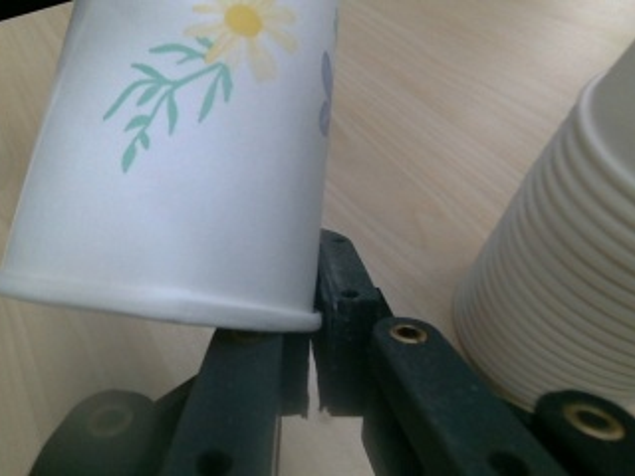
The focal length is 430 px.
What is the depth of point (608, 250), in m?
0.106
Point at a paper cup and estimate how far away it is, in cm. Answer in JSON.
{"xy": [165, 233], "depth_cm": 6.5}
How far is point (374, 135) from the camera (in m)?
0.260
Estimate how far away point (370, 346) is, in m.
0.077
